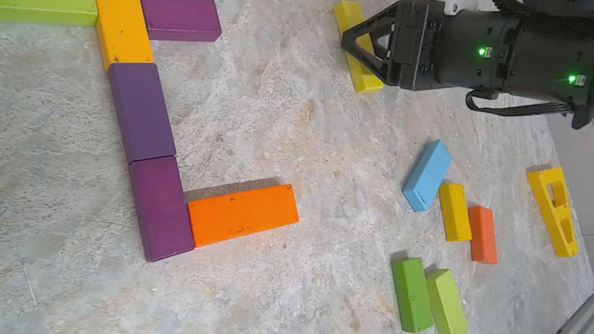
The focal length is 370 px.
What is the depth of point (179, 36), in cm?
27.1
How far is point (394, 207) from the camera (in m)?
0.369
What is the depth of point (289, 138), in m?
0.313
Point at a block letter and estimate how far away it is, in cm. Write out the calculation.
Position in the image: (143, 110)
Edges: (131, 63), (152, 158)
Size in the image = sqrt((152 - 131)**2 + (158 - 63)**2) = 97 px
Physical size ~ 5.9 cm
Distance = focal length * physical size / size in the image = 370 * 5.9 / 97 = 22.5 cm
